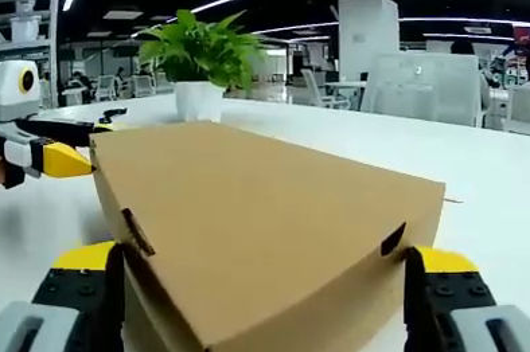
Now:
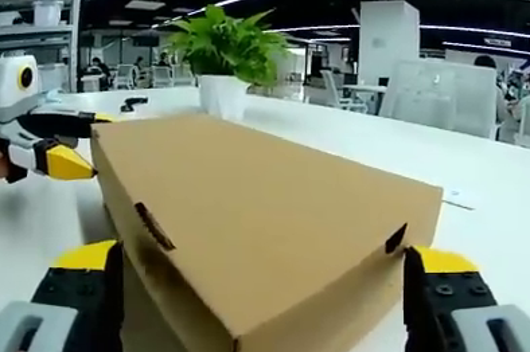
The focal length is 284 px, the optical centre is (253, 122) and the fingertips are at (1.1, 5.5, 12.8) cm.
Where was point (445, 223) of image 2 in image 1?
[445, 221]
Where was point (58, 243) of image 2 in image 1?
[55, 248]
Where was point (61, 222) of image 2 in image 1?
[56, 228]
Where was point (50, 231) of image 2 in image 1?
[46, 237]
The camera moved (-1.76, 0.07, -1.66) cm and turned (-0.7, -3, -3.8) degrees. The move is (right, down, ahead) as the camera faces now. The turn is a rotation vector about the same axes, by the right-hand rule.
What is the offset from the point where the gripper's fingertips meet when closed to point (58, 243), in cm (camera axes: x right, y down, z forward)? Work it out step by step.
Match in image 1: (55, 248)
Lens distortion: too large to triangulate
Depth by eye ≈ 20.1 cm
Right of the camera ≈ -18.3 cm
Down from the camera ≈ 11.4 cm
From the fingertips = (right, down, depth) - fingertips = (-18.3, 11.4, 20.1) - (1.1, 5.5, 12.8) = (-19.4, 5.9, 7.3) cm
Between the fingers? no
